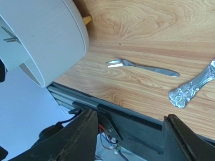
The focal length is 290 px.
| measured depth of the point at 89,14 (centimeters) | 38.9 |
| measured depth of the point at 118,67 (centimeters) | 42.6 |
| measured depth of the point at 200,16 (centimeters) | 23.2 |
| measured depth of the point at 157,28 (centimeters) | 29.0 |
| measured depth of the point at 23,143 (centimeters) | 96.1 |
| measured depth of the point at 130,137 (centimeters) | 58.8 |
